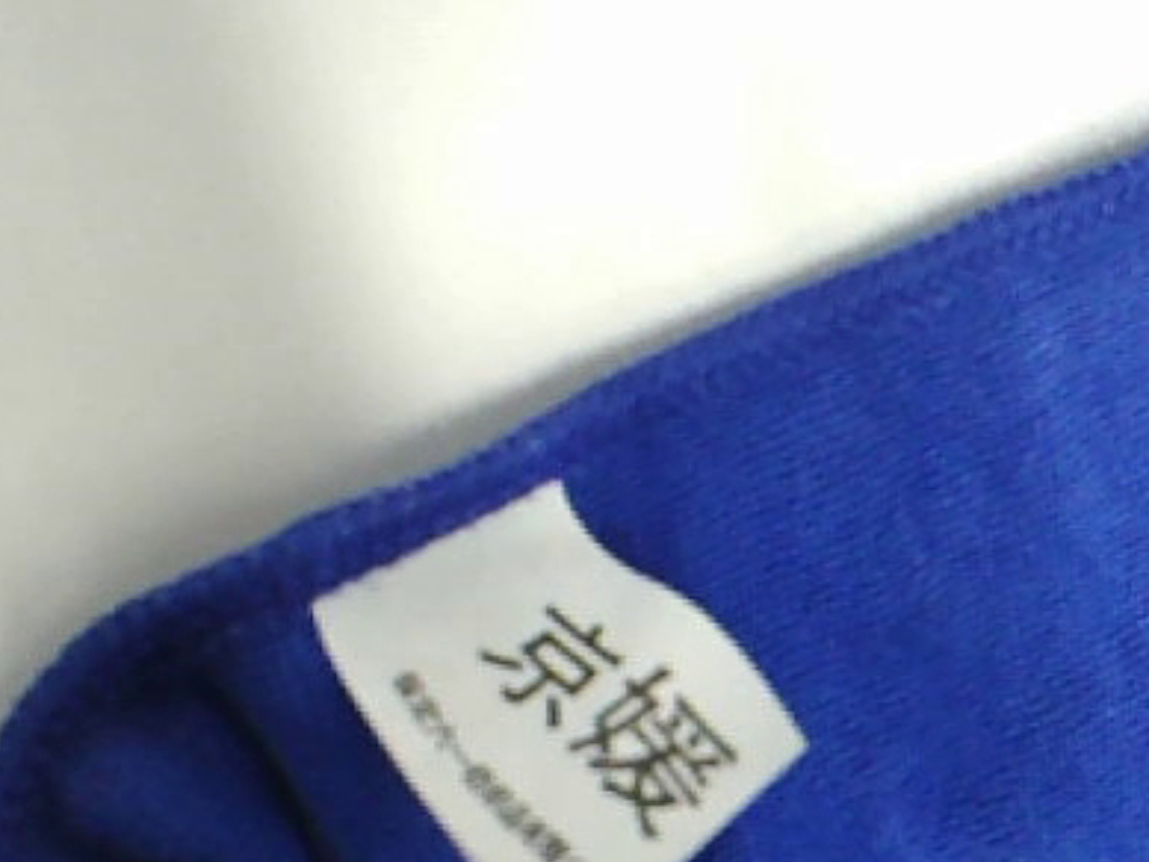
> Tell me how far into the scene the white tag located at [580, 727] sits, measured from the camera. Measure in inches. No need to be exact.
~5 in
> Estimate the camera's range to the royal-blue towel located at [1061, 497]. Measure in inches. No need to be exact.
~6 in
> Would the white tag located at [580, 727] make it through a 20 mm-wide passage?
No
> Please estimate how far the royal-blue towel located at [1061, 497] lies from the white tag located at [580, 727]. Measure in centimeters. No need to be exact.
~6 cm
